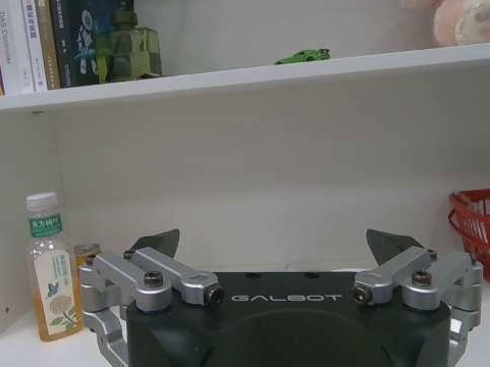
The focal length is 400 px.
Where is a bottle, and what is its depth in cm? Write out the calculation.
Location: (51, 261)
Endpoints: (39, 193), (63, 336)
Apparent size = √((63 − 39)² + (336 − 193)²) = 145 px
Real size ≈ 20.6 cm
Depth = focal length × real size / apparent size = 400 × 20.6 / 145 = 56.8 cm
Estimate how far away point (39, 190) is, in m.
0.71
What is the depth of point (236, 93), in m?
0.73
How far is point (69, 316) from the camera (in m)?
0.57
